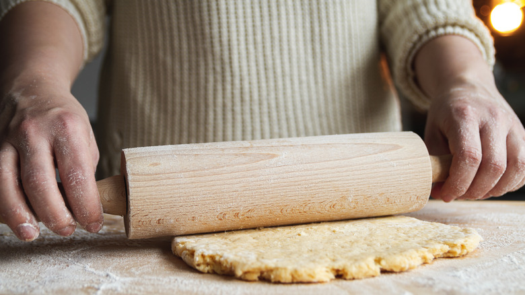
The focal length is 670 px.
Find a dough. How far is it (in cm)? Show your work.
Location: (325, 248)
Edges: (177, 254), (478, 240)
Apparent span = sqrt((478 - 177)^2 + (254 - 240)^2) = 301 px
Actual span ≈ 23.2 cm
Distance = focal length * actual span / apparent span = 670 * 23.2 / 301 = 51.6 cm
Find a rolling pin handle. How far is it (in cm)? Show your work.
Location: (113, 194)
Edges: (109, 177), (117, 214)
Apparent span = sqrt((117 - 109)^2 + (214 - 177)^2) = 38 px
Actual span ≈ 3.1 cm
Distance = focal length * actual span / apparent span = 670 * 3.1 / 38 = 54.7 cm
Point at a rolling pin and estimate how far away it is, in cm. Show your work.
Location: (270, 183)
Edges: (100, 197), (447, 170)
Apparent span = sqrt((447 - 100)^2 + (197 - 170)^2) = 348 px
Actual span ≈ 29.3 cm
Distance = focal length * actual span / apparent span = 670 * 29.3 / 348 = 56.4 cm
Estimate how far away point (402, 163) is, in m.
0.593
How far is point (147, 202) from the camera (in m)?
0.537
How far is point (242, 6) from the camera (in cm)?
76.6
